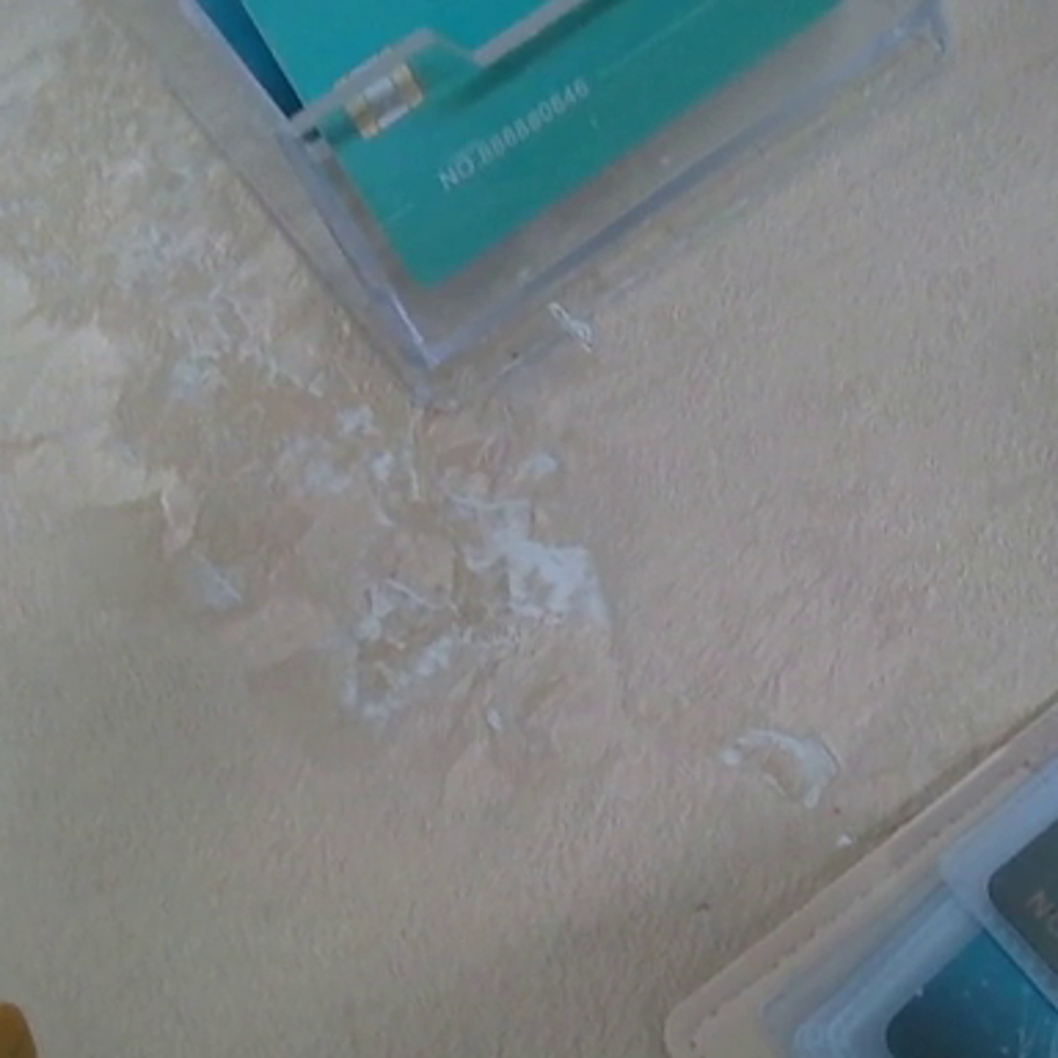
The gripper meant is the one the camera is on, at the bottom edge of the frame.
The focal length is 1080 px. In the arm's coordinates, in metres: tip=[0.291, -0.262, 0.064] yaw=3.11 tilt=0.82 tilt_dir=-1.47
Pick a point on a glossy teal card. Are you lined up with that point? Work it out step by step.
Glossy teal card: at (618, 128)
Where the gripper would land if it went straight down: (612, 1038)
Offset right in the picture ≈ 0.005 m
Offset up in the picture ≈ 0.134 m
Picture right, in the arm's axes = (cos(yaw), sin(yaw)) = (cos(3.11), sin(3.11)) = (-1.000, 0.032)
Picture up, in the arm's axes = (-sin(yaw), cos(yaw)) = (-0.032, -1.000)
Move = offset right · picture right + offset up · picture up = 0.005 · (-1.000, 0.032) + 0.134 · (-0.032, -1.000) = (-0.009, -0.134) m
New position = tip + move = (0.291, -0.262) + (-0.009, -0.134) = (0.282, -0.396) m
Length of the move = √((-0.009)² + (-0.134)²) = 0.134 m
Lined up (within 0.02 m)? 0.134 ≥ 0.02, so no
